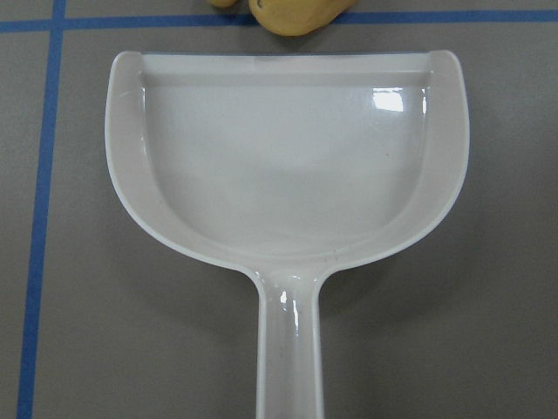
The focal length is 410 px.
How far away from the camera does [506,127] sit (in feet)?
0.950

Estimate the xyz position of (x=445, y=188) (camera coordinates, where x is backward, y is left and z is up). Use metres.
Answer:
(-0.253, -0.104, 0.014)

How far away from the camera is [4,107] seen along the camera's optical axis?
0.295 m

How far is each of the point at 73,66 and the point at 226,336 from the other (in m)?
0.226

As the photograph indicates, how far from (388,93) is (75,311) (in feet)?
0.862

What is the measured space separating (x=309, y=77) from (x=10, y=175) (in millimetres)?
223

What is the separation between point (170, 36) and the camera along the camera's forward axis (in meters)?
0.305

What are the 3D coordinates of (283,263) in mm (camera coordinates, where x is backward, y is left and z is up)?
(-251, -3, -32)

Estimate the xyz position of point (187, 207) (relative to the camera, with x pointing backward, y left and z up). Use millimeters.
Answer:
(-279, 63, 3)

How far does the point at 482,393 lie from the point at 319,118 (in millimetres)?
211

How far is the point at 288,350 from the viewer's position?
22.1cm

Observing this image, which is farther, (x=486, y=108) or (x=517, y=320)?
(x=486, y=108)

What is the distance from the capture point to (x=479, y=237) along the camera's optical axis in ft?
0.904

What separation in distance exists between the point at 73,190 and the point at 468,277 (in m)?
0.276

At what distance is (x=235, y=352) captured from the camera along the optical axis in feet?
0.862

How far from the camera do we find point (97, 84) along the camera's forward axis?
0.298 m

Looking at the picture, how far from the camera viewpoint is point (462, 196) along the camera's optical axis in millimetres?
281

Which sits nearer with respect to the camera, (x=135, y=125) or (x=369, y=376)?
(x=369, y=376)

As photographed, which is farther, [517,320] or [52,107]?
[52,107]

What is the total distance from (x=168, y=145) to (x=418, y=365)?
8.81 inches

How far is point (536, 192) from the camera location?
0.922 ft
